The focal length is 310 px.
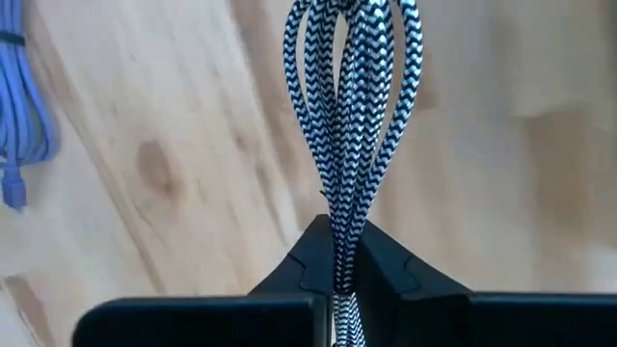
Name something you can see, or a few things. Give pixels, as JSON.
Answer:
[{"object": "black-and-white braided cable", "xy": [349, 126]}]

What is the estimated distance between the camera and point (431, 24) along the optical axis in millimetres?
161

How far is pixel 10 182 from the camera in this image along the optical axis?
163 millimetres

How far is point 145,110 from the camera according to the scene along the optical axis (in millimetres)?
165

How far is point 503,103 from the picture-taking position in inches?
6.84

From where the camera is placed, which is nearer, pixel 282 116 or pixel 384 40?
pixel 384 40

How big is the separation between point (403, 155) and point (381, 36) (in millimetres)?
110

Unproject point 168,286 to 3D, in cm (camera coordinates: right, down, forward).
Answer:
(-9.0, 6.9, 19.3)

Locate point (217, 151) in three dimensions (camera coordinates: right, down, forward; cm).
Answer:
(-5.3, -1.3, 17.3)

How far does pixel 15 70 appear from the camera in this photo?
0.495 ft

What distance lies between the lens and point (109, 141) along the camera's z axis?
0.552ft

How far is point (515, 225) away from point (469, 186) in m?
0.042

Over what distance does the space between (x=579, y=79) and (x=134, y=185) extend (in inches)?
10.05

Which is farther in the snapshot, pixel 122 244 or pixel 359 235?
pixel 122 244

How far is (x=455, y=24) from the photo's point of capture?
0.162m

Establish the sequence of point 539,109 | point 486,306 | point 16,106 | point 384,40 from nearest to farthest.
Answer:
point 486,306 < point 384,40 < point 16,106 < point 539,109

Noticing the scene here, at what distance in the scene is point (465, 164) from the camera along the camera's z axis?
0.596 feet

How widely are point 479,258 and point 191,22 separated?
215mm
